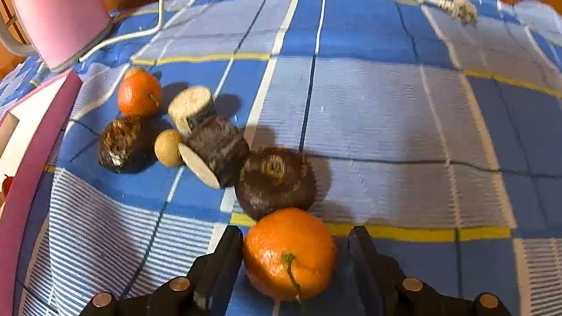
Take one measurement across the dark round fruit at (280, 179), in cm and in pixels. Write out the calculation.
Real size ≈ 4.0 cm
Edge pixels: (235, 189), (313, 173)
Size in pixels = √((313 − 235)² + (189 − 173)²) = 80 px
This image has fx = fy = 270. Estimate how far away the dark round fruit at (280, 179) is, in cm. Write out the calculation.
Distance = focal length × real size / size in pixels = 270 × 4.0 / 80 = 13.5 cm
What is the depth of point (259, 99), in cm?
20.1
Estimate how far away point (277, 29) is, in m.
0.262
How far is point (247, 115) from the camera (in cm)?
19.3
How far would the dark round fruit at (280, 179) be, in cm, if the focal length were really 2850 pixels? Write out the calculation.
Distance = focal length × real size / size in pixels = 2850 × 4.0 / 80 = 142.5 cm
